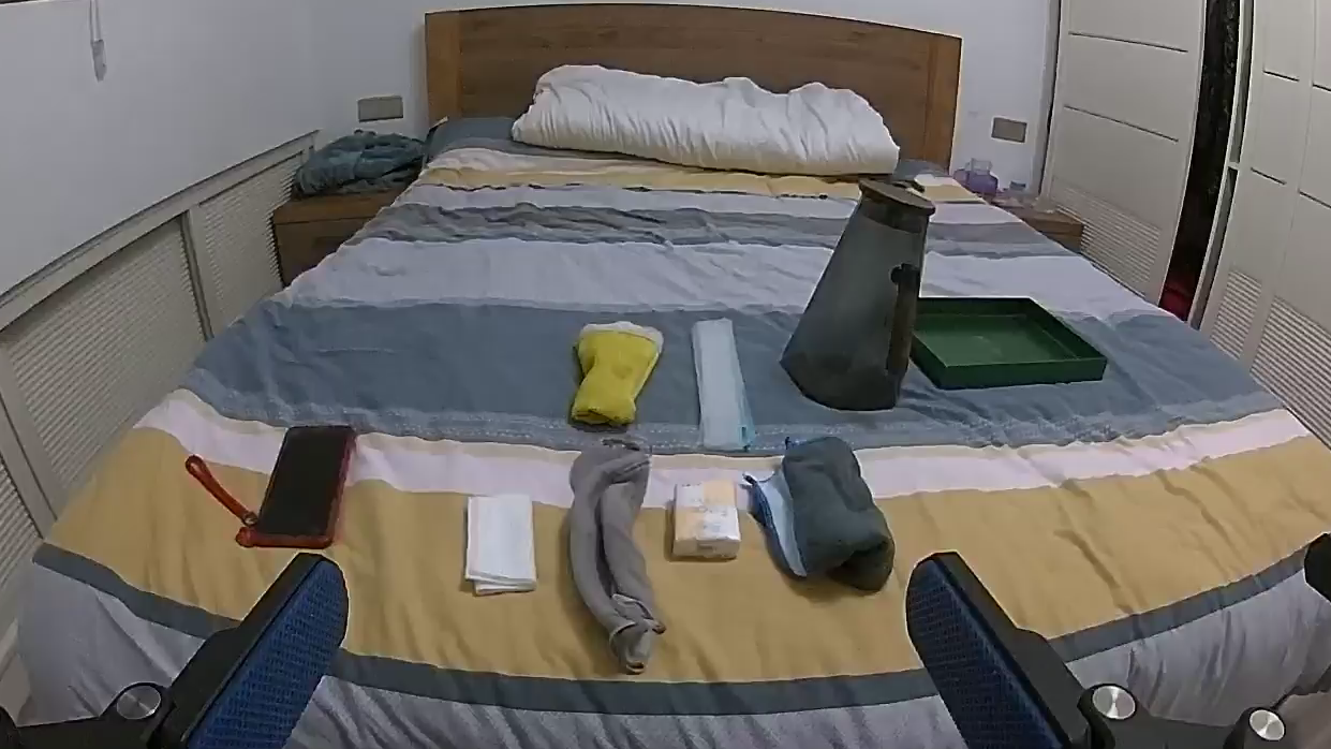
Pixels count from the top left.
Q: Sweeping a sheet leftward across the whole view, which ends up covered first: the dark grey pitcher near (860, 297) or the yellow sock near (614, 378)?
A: The dark grey pitcher
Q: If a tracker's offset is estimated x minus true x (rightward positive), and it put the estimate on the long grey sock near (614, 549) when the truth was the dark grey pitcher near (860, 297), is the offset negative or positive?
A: Negative
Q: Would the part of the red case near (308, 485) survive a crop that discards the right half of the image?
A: Yes
